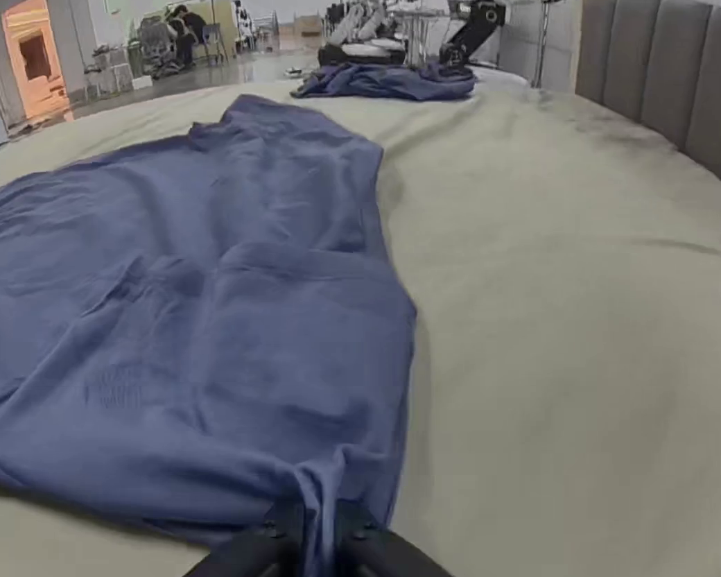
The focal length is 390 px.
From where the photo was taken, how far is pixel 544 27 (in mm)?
2702

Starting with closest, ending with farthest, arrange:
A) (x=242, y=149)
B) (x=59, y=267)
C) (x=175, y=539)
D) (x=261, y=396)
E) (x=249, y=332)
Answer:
(x=175, y=539) < (x=261, y=396) < (x=249, y=332) < (x=59, y=267) < (x=242, y=149)

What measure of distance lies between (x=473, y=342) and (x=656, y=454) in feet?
0.35

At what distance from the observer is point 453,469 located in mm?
138

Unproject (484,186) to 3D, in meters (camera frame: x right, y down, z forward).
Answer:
(0.116, -0.097, 0.354)

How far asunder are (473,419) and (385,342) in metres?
0.05

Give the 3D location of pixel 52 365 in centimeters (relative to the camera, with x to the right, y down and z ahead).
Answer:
(-14.4, 3.2, 14.5)

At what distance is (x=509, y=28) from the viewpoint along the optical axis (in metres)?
3.27

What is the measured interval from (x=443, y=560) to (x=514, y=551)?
0.03 m

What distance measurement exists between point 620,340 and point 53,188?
0.56 m

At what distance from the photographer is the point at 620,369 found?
0.590 feet

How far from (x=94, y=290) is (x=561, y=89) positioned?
344.1cm

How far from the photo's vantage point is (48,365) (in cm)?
14.4

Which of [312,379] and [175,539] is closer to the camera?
[175,539]

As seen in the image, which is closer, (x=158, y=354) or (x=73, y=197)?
(x=158, y=354)

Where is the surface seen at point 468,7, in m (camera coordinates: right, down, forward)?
(0.737, -1.835, 2.129)

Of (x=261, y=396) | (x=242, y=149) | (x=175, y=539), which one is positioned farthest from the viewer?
(x=242, y=149)

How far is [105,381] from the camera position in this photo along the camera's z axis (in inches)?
5.73

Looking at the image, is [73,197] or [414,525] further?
[73,197]

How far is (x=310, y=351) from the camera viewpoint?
15.9 centimetres

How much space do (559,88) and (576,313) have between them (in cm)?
333.5

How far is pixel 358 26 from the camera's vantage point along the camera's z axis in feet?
11.77

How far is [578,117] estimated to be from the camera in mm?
705
